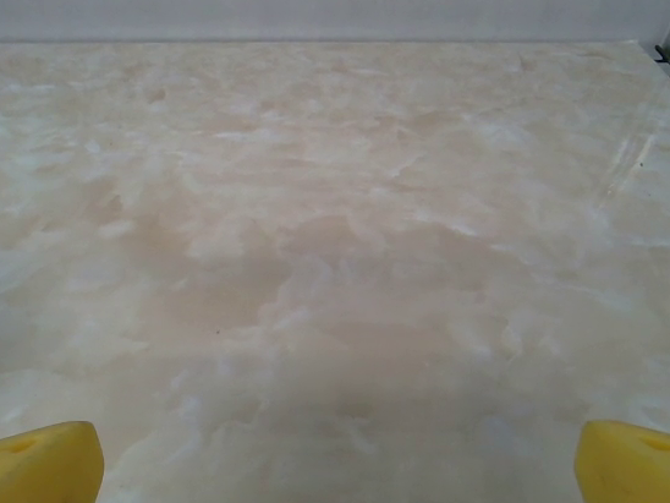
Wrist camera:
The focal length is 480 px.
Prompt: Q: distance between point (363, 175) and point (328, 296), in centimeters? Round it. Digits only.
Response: 9

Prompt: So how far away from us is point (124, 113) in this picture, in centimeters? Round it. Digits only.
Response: 32

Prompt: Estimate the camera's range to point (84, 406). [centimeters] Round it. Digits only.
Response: 18

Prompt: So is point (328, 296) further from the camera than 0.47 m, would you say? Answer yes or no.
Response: no

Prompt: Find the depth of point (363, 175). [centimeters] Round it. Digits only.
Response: 27

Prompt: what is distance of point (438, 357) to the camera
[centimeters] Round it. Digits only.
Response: 19

